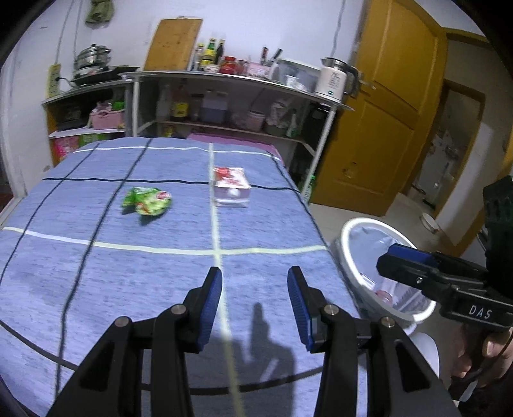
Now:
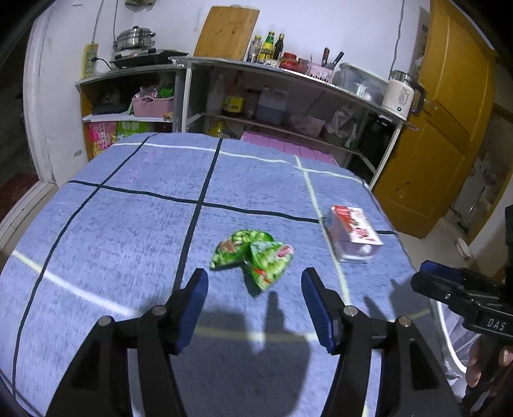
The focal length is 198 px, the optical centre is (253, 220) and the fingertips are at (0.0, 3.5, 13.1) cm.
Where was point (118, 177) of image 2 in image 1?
[75, 172]
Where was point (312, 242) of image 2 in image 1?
[197, 195]
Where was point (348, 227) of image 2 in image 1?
[219, 178]
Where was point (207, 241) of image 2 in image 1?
[122, 199]
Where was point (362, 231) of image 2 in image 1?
[233, 181]
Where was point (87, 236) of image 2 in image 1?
[53, 206]
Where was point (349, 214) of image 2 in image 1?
[228, 172]
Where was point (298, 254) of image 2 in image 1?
[181, 202]
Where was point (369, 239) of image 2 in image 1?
[236, 185]
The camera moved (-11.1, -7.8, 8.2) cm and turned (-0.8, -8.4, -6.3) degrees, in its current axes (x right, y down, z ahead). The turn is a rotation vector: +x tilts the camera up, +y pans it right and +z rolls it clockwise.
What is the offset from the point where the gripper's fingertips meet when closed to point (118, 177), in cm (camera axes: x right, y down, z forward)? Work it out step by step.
In image 1: (75, 172)
Lens distortion: too large to triangulate
Estimated depth: about 24.8 cm
Right of the camera: about -20.8 cm
Down from the camera: about -6.6 cm
From the fingertips = (right, down, depth) - fingertips = (-20.8, -6.6, 24.8) - (0.0, 3.5, 13.1) = (-20.8, -10.1, 11.7) cm
Would the fingertips close on that exact spot? no
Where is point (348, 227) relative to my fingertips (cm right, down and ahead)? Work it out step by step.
In image 1: (219, 178)
Lens distortion: too large to triangulate
Estimated depth: about 21.3 cm
Right of the camera: about 11.1 cm
Down from the camera: about 0.8 cm
From the fingertips = (right, down, depth) - fingertips = (11.1, 0.8, 21.3) - (0.0, 3.5, 13.1) = (11.1, -2.7, 8.2) cm
Would the fingertips close on that exact spot? no
